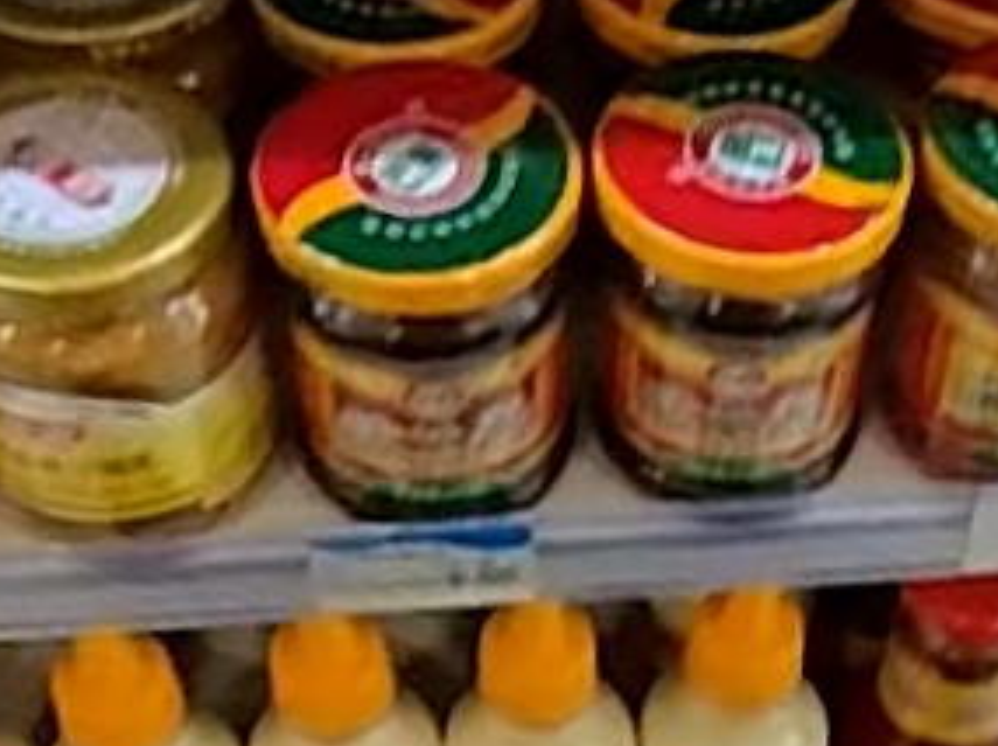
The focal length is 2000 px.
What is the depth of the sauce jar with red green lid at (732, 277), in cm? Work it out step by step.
Opposite edges: (749, 56), (749, 496)
Physical size ≈ 9.8 cm
Size in pixels = 496 - 56 = 440 px
Depth = focal length * physical size / size in pixels = 2000 * 9.8 / 440 = 44.5 cm
